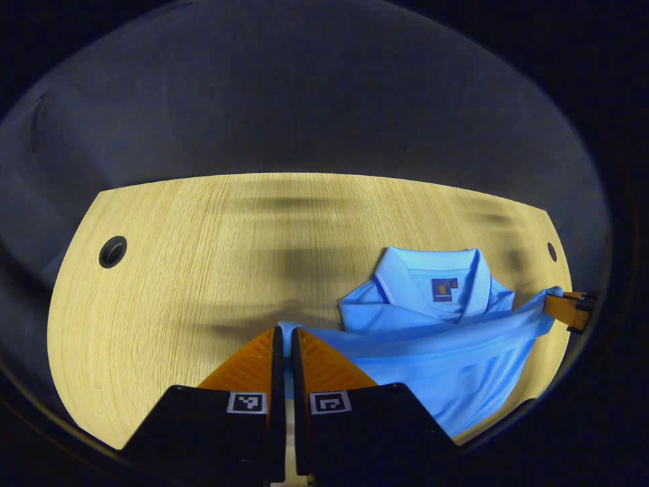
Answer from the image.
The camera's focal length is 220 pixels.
From the viewpoint of this photo, point 204,238 is twenty-three centimetres away.
From the look of it, point 294,201 is twenty-eight centimetres from the camera.
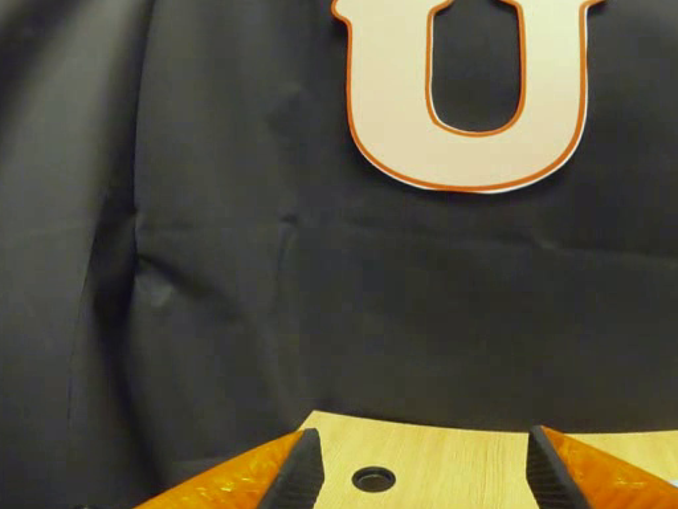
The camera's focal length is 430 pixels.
From the viewpoint of this photo, point 644,434 is forty-four centimetres away.
From the look of it, point 85,298 is forty-two centimetres from the camera.
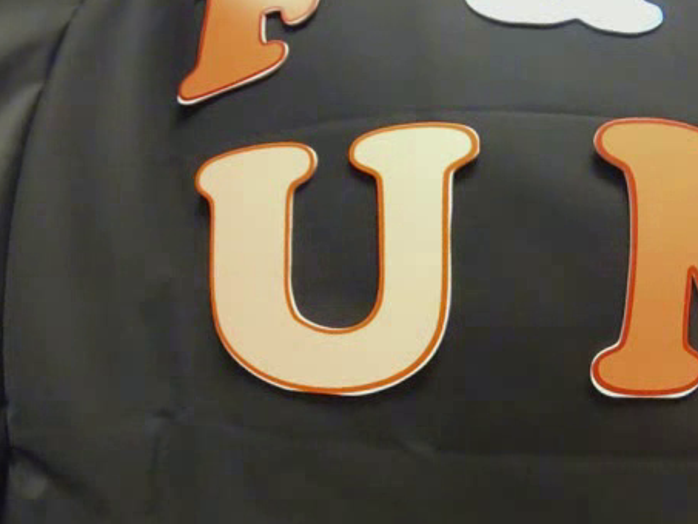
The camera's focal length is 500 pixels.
From the viewpoint of this photo, point 23,313 is fifty-one centimetres away.
From the look of it, point 214,433 is fifty-six centimetres from the camera.
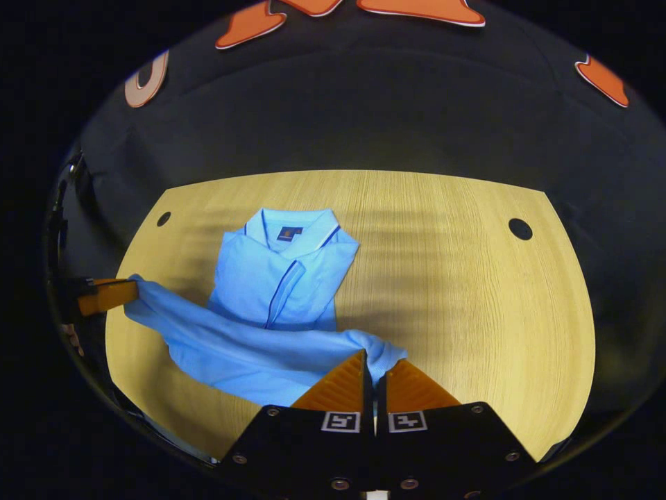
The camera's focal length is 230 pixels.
From the viewpoint of this photo, point 384,337 is twenty-five centimetres away.
From the look of it, point 346,249 is thirty-three centimetres from the camera.
